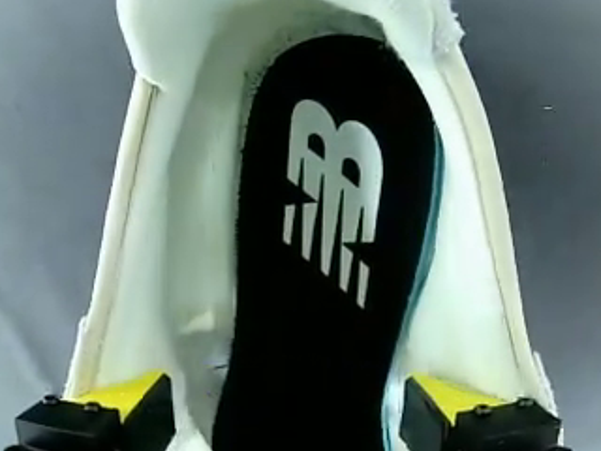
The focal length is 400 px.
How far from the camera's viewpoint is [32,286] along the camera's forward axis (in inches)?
7.30

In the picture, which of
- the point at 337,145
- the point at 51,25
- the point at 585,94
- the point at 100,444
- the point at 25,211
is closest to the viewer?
the point at 100,444

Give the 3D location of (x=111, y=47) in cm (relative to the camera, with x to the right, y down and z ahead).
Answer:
(-8.7, -8.3, 15.6)

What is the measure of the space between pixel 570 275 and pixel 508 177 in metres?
0.06

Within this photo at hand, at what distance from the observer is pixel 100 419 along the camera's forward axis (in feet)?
0.22

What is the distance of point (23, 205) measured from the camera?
0.580 feet

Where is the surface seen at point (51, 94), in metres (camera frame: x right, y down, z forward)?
(-0.125, -0.066, 0.164)

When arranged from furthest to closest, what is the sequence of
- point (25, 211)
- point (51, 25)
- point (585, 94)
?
point (25, 211), point (51, 25), point (585, 94)

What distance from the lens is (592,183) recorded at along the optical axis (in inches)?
5.57

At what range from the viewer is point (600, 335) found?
153 mm

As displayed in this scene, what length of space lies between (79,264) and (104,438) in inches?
5.43

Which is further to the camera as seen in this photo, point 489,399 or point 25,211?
point 25,211

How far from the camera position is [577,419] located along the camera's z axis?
0.532 feet

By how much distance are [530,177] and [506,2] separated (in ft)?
0.25

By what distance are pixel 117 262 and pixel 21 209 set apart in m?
0.14

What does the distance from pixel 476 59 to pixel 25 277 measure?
0.823 feet

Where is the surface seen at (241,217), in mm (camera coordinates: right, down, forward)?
(-19, -3, 126)

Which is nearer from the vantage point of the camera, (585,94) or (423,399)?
(423,399)

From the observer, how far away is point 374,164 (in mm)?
108

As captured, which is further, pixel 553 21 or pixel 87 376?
pixel 553 21

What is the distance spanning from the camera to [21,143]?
171 millimetres

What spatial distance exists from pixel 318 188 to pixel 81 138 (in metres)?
0.12

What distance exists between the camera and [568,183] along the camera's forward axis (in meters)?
0.14
